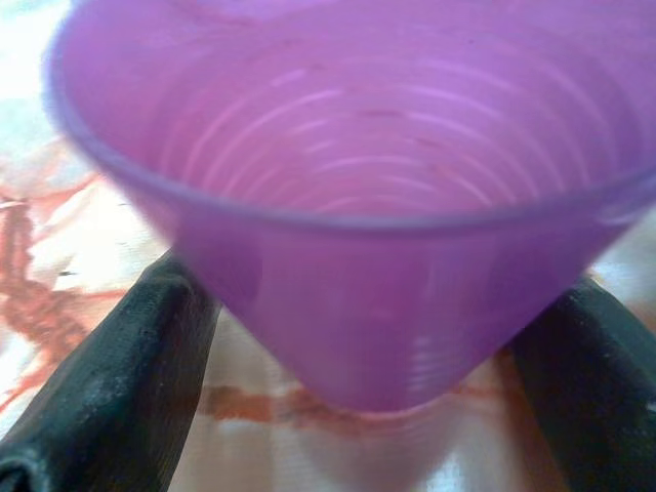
Along the camera's viewing axis, the surface at (48, 168) is six inches out.
Comparing the surface at (6, 234) and the surface at (36, 163), the smaller distance from the camera belongs to the surface at (6, 234).
The camera is separated from the surface at (188, 396) by three inches.
Looking through the camera, the surface at (205, 395) is about four inches away.
Comparing the surface at (407, 442) and the surface at (25, 327), the smaller distance from the camera belongs to the surface at (407, 442).
The surface at (25, 327) and the surface at (188, 396) are three inches apart.
The direct distance between the surface at (6, 234) and the surface at (205, 395) works out to four inches.
